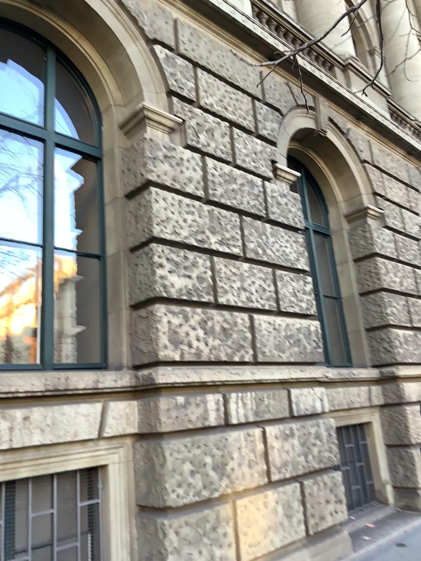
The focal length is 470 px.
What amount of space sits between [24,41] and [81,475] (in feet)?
12.2

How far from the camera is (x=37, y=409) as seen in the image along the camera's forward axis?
312 centimetres

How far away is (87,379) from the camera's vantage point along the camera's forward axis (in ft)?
11.0

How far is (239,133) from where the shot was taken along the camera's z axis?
16.3 feet

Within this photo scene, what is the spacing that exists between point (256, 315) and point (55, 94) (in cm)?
276

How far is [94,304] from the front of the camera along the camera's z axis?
15.4 feet

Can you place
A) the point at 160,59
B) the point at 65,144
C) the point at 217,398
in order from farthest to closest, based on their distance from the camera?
the point at 160,59 > the point at 65,144 > the point at 217,398

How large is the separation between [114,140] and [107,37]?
0.93 metres

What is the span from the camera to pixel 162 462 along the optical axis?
134 inches

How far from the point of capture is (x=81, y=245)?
183 inches

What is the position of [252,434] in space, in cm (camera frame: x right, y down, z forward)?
(36, 136, 398)

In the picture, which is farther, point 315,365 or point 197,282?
point 315,365

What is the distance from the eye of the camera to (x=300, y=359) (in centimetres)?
474

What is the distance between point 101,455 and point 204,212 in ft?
7.31

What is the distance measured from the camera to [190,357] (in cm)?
373

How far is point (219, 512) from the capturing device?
3551 millimetres

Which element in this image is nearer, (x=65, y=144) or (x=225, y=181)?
(x=65, y=144)

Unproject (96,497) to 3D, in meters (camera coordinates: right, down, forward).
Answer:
(-0.82, 1.61, 3.37)

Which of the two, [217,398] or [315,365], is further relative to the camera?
[315,365]

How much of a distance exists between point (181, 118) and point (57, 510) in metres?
3.45

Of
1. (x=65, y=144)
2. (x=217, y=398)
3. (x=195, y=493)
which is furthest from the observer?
(x=65, y=144)

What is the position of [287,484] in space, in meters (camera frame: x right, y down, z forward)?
(0.69, 1.85, 4.12)

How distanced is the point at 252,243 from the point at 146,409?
1.98m
